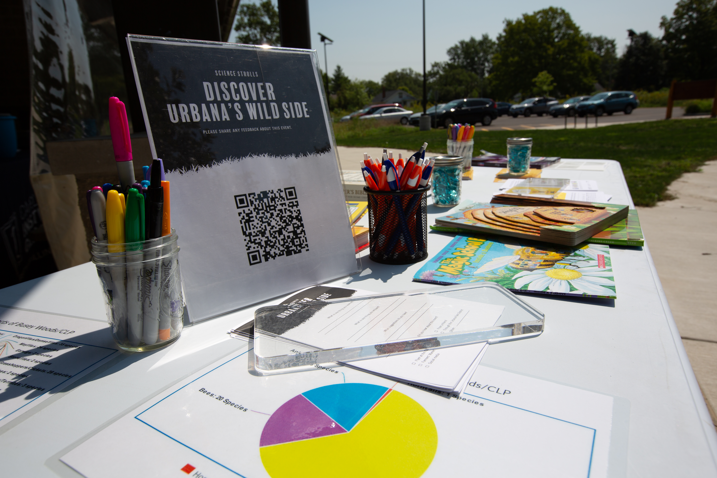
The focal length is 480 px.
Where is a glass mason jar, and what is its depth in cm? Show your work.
Position in the image: (141, 291)
Edges: (133, 242), (151, 350)
Apparent size = sqrt((151 - 133)^2 + (350 - 242)^2) = 109 px
Real size: about 10.0 cm
Distance = focal length * real size / apparent size = 480 * 10.0 / 109 = 44.0 cm
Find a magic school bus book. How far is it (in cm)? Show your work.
Position in the image: (523, 266)
Edges: (429, 261), (612, 272)
Apparent size = sqrt((612 - 429)^2 + (272 - 261)^2) = 183 px
Real size: about 23.9 cm
Distance = focal length * real size / apparent size = 480 * 23.9 / 183 = 62.7 cm
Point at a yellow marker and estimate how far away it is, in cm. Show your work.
Position in the image: (115, 221)
Edges: (113, 189), (116, 251)
Apparent size = sqrt((116 - 113)^2 + (251 - 189)^2) = 62 px
Real size: about 5.5 cm
Distance = focal length * real size / apparent size = 480 * 5.5 / 62 = 42.6 cm
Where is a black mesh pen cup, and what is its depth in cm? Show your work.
Position in the image: (398, 226)
Edges: (396, 191), (399, 264)
Apparent size = sqrt((399 - 396)^2 + (264 - 191)^2) = 73 px
Real size: about 10.0 cm
Distance = focal length * real size / apparent size = 480 * 10.0 / 73 = 65.8 cm
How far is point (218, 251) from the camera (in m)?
0.535
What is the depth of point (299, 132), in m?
0.610
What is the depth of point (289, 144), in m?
0.600
